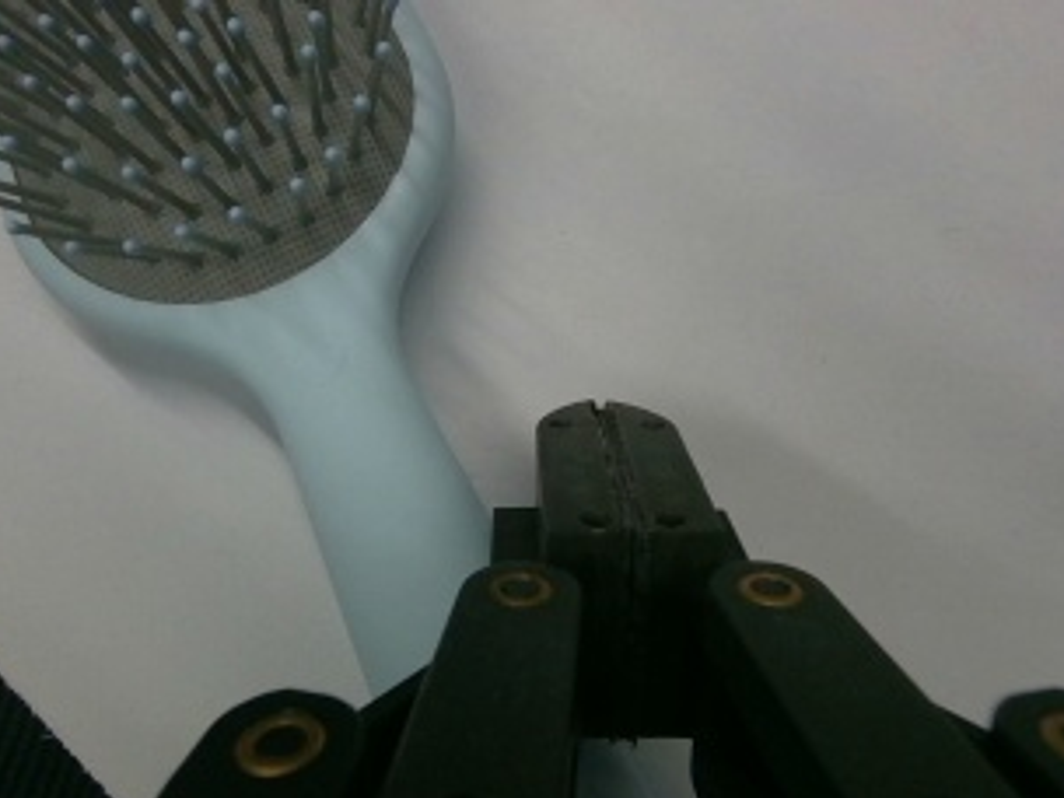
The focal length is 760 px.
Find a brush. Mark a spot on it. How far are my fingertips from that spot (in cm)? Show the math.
Where the fingertips would meet: at (594, 462), depth ~ 11.2 cm
Brush: at (208, 138), depth ~ 9.7 cm
Forward = object depth - fingertip depth = 9.7 - 11.2 = -1.5 cm
Right of the fingertips ~ -5.1 cm
Down from the fingertips ~ -4.2 cm
Total distance = sqrt(forward**2 + right**2 + down**2) = sqrt((-1.5)**2 + (-5.1)**2 + (-4.2)**2) = 6.8 cm
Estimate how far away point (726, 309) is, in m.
0.14
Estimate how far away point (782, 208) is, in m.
0.15
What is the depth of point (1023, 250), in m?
0.14
